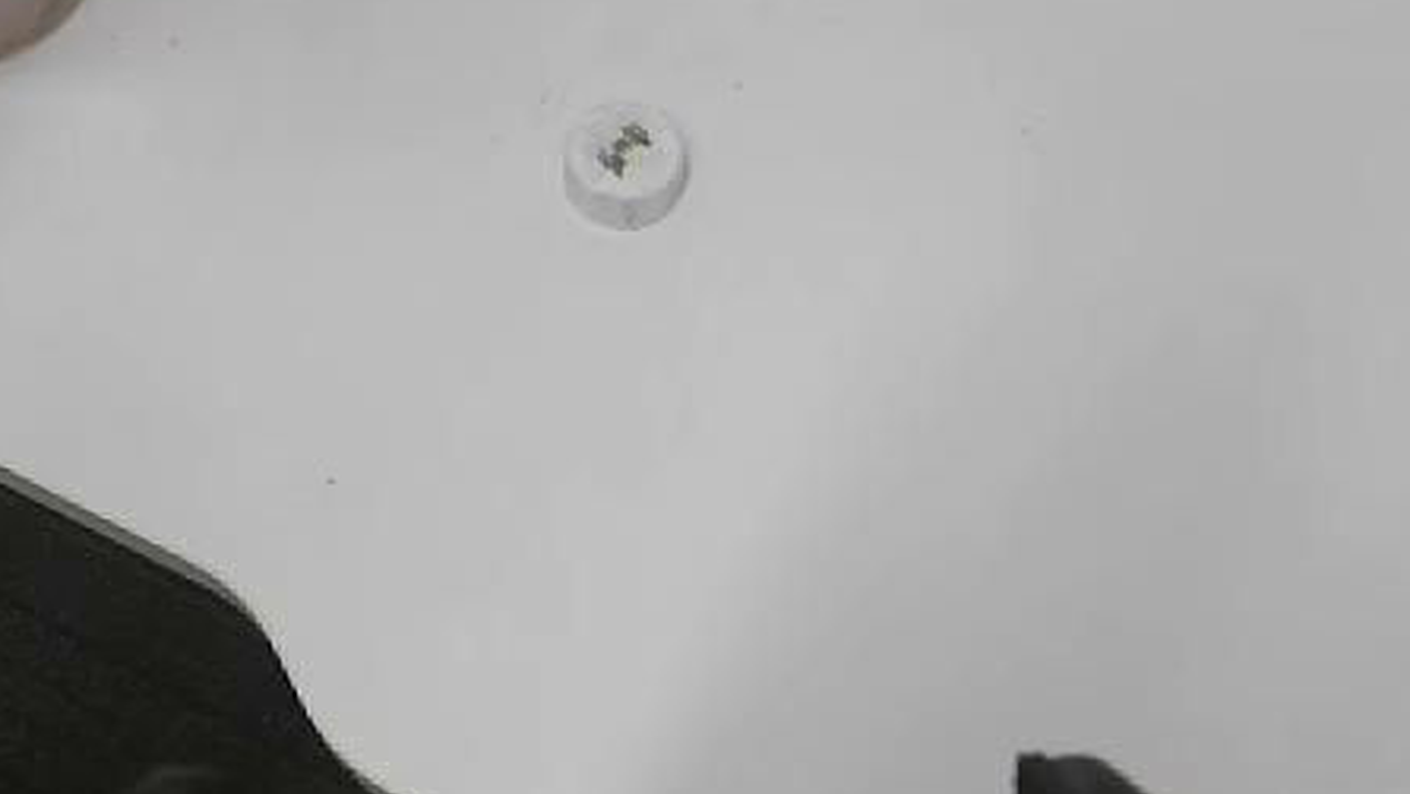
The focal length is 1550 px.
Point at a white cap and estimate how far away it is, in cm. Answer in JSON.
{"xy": [624, 153], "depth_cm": 38.1}
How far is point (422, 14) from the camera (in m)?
0.404
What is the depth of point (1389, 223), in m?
0.391
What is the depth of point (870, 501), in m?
0.359
